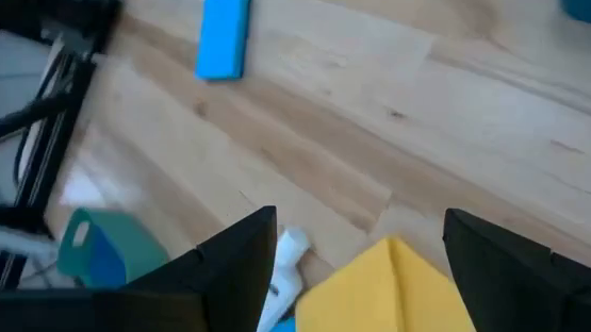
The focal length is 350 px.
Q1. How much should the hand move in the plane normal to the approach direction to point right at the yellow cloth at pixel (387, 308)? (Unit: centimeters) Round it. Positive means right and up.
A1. (3, -15)

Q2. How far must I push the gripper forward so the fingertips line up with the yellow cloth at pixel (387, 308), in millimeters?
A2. 118

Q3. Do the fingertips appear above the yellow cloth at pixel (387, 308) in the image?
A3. yes

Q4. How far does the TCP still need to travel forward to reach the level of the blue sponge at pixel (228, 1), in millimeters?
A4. 341

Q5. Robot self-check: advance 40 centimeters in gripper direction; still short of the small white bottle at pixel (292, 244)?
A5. no

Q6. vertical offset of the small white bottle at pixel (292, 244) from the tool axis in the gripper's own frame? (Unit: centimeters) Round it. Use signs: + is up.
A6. -12

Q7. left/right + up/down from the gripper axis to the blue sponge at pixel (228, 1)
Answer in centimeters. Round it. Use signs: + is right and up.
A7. (-13, 9)

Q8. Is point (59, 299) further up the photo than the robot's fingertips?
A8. no

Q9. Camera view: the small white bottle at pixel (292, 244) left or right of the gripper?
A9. left

